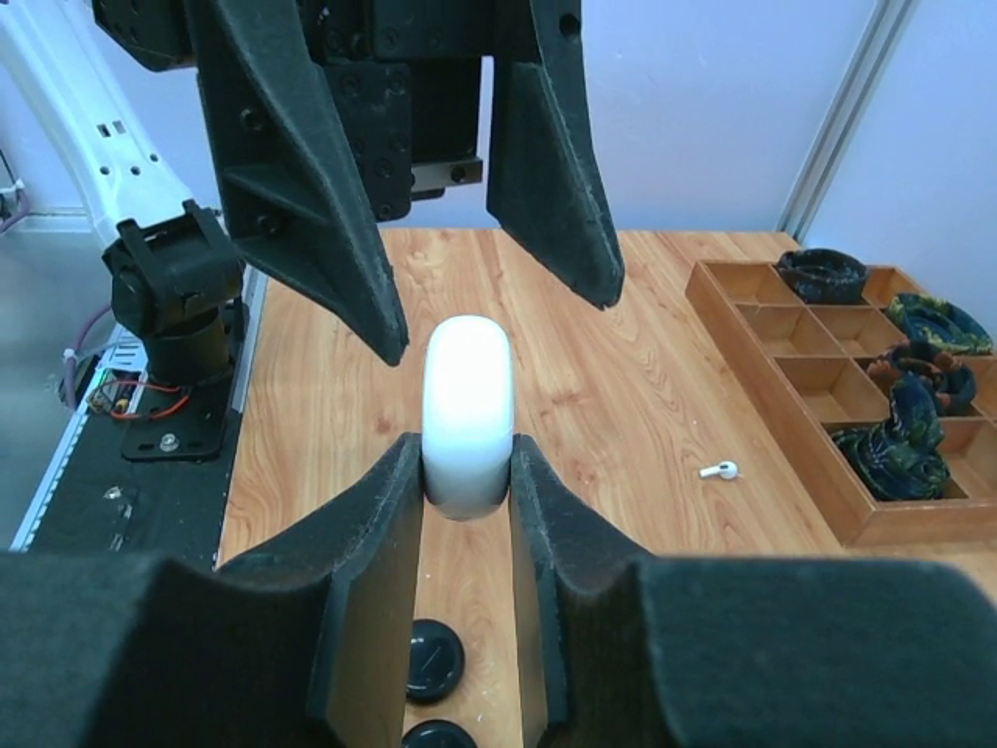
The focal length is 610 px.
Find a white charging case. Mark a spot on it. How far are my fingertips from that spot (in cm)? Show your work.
Where the fingertips would meet: at (467, 450), depth ≈ 14.9 cm
White charging case: at (469, 376), depth ≈ 12.9 cm
Ahead = object depth - fingertip depth = 12.9 - 14.9 = -2.0 cm
Right of the fingertips ≈ 0.1 cm
Down from the fingertips ≈ -1.8 cm
Total distance = √(ahead² + right² + down²) = √((-2.0)² + 0.1² + (-1.8)²) = 2.7 cm
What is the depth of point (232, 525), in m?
0.423
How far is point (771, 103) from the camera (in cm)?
77.5
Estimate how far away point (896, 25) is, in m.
0.712
